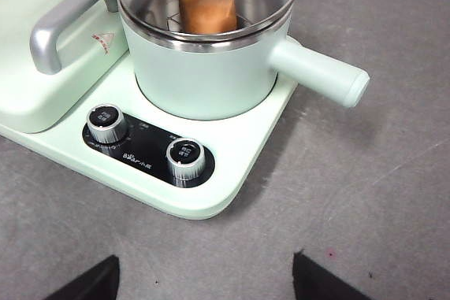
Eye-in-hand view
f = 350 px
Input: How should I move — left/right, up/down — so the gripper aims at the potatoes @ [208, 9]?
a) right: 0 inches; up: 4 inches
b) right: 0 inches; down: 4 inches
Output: a
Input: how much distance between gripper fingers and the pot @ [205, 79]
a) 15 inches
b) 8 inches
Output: b
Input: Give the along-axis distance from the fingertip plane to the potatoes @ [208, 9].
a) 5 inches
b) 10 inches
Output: b
